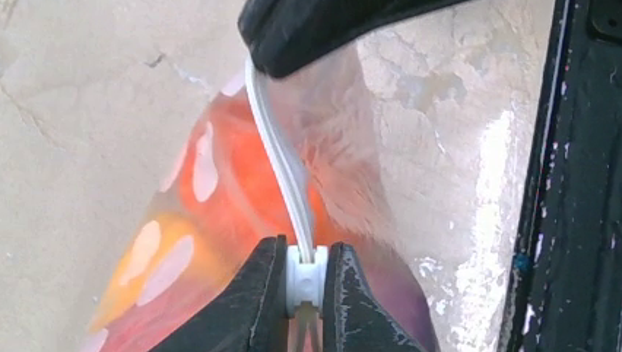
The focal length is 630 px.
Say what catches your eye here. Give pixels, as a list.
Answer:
- zipper (278, 148)

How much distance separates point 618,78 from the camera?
0.426 m

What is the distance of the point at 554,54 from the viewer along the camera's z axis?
0.435 meters

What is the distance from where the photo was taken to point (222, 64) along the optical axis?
41.8cm

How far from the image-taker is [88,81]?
0.410m

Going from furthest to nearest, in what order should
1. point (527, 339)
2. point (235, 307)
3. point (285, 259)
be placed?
point (527, 339) → point (285, 259) → point (235, 307)

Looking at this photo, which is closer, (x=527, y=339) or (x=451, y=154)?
(x=527, y=339)

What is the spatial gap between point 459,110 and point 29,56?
0.931ft

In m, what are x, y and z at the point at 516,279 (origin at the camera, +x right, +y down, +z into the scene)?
(0.130, 0.065, 0.394)

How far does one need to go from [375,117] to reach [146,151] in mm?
149

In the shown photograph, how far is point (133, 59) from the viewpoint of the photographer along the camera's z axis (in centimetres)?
41.6

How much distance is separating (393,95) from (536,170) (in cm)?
10.7

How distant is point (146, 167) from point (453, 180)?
19.6cm

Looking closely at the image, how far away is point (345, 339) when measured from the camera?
0.291ft

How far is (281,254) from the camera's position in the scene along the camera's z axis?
0.431 feet

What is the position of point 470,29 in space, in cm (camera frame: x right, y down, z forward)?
(11.3, -10.3, 43.6)

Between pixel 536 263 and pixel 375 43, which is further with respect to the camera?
pixel 375 43

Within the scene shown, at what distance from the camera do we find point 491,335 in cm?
38.5
